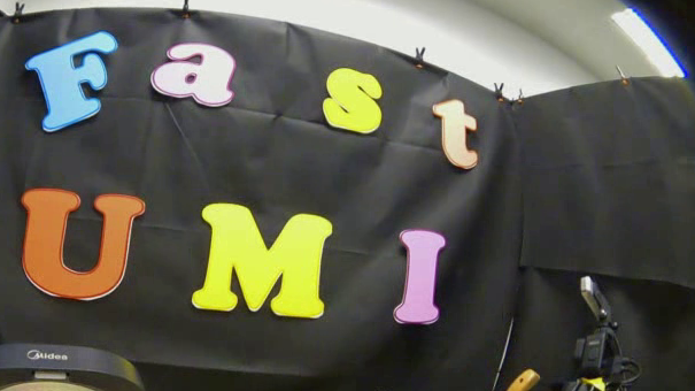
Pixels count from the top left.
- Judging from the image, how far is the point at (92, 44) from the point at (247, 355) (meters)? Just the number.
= 1.063
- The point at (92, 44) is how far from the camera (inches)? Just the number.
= 30.8
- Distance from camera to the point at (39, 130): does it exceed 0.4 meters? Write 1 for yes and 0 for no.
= 1
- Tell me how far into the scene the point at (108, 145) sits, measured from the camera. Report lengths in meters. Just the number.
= 0.753
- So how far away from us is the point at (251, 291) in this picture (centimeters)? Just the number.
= 83.9
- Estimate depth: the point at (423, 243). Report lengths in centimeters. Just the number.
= 102.9
